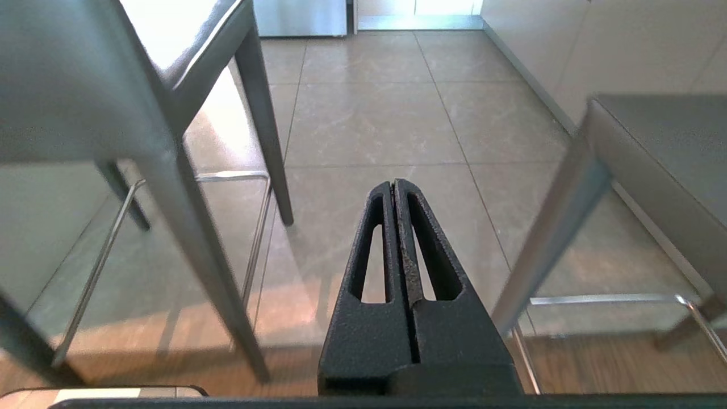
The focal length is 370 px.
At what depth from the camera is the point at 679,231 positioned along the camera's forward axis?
0.256m

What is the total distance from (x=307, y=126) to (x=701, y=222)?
47.13 inches

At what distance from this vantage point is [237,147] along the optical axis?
48.36 inches

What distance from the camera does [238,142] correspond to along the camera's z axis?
1.243m

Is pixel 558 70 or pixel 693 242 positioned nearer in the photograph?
pixel 693 242

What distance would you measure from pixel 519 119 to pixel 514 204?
0.479 metres

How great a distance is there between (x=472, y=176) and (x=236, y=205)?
701 mm

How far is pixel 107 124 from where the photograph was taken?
0.296m

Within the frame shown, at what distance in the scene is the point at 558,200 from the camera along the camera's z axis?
420 millimetres

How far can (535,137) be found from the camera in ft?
4.166

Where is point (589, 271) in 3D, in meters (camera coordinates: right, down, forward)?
(0.535, 0.156, 0.867)

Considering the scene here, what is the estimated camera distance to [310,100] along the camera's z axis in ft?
4.785

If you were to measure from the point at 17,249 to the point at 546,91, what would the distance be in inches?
62.71

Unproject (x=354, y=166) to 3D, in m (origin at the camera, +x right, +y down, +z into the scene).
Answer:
(-0.034, -0.123, 1.154)

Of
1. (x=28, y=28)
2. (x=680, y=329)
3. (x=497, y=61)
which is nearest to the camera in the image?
(x=28, y=28)

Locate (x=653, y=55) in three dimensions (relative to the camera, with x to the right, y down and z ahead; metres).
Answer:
(0.676, -0.352, 0.847)

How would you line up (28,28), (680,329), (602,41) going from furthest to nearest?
(602,41), (680,329), (28,28)

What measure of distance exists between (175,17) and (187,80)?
0.162 metres

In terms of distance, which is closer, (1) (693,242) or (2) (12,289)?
(1) (693,242)

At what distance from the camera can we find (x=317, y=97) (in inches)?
57.72

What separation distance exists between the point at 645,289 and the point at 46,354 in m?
1.181

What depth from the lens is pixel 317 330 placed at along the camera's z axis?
0.763 meters
